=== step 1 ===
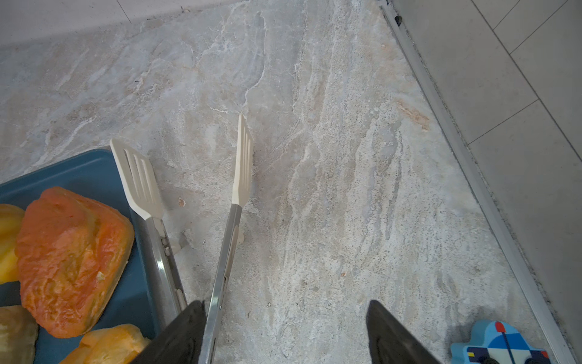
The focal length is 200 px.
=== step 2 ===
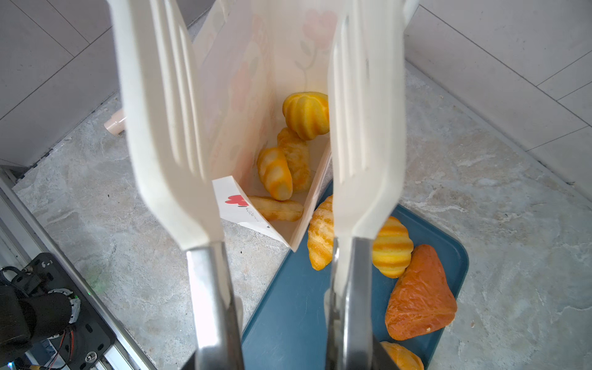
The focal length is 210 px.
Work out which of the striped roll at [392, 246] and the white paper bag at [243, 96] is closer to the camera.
the white paper bag
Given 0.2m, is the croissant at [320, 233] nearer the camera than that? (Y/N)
N
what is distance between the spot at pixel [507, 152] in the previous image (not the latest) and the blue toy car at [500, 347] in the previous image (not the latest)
0.21m
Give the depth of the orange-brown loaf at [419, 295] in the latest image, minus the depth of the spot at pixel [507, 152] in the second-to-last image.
0.05m
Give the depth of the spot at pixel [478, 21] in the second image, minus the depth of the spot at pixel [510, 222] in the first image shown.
0.07m
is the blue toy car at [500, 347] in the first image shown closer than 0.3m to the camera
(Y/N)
Y
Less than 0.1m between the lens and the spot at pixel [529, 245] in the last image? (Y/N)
N
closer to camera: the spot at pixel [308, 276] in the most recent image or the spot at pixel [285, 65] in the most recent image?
the spot at pixel [285, 65] in the most recent image
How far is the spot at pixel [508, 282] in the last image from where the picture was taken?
0.36m
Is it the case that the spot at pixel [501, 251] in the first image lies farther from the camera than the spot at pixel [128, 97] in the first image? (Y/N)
N
